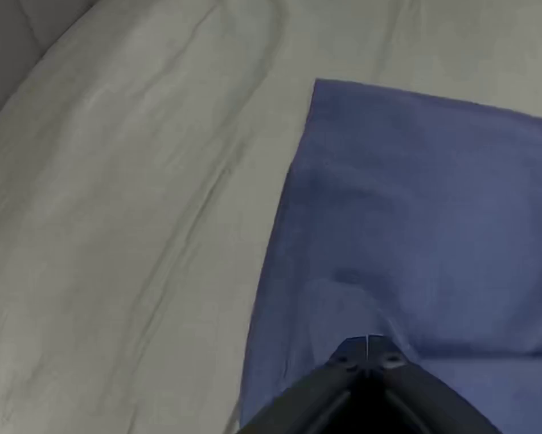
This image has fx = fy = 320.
what is distance of the surface at x=360, y=43 to the camera
Use a full sentence. Answer: The surface at x=360, y=43 has a depth from the camera of 11.2 inches.
which is nearer, the surface at x=309, y=97 or the surface at x=278, y=213
Use a full sentence. Answer: Between the surface at x=278, y=213 and the surface at x=309, y=97, the nearer to the camera turns out to be the surface at x=278, y=213.
Depth estimate for the surface at x=164, y=99, please. Use a full sentence. Answer: Seen from the camera, the surface at x=164, y=99 lies at a depth of 11.3 inches.
Give the depth of the surface at x=341, y=222 relative to the camera. Use a full sentence. Answer: In this image, the depth of the surface at x=341, y=222 is roughly 7.8 inches.
distance camera the surface at x=155, y=363
Use a full sentence. Answer: The surface at x=155, y=363 has a depth from the camera of 7.1 inches.
How far is the surface at x=250, y=406 from me, looking through this camera? Use a full sentence. Answer: In this image, the depth of the surface at x=250, y=406 is roughly 6.2 inches.
